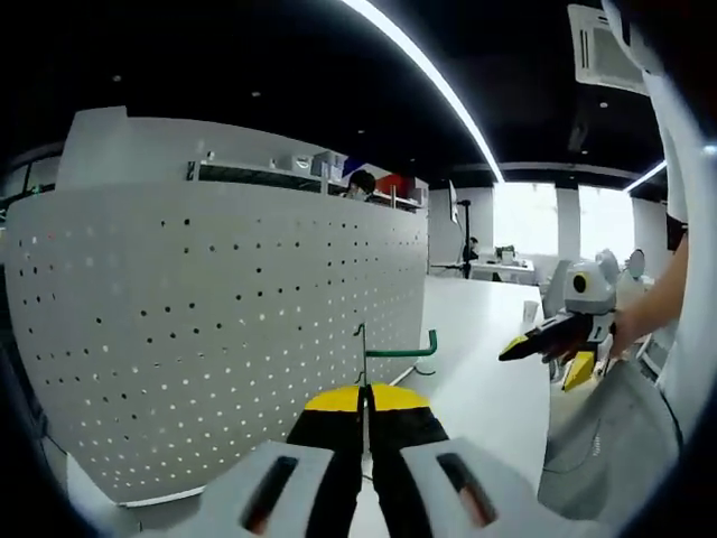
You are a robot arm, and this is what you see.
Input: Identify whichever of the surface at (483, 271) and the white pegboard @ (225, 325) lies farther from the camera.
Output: the surface at (483, 271)
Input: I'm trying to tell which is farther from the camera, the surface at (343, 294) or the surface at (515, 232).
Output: the surface at (515, 232)
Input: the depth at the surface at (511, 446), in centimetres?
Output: roughly 25 centimeters
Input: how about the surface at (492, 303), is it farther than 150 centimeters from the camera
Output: no
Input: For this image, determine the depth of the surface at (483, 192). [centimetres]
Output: roughly 491 centimeters
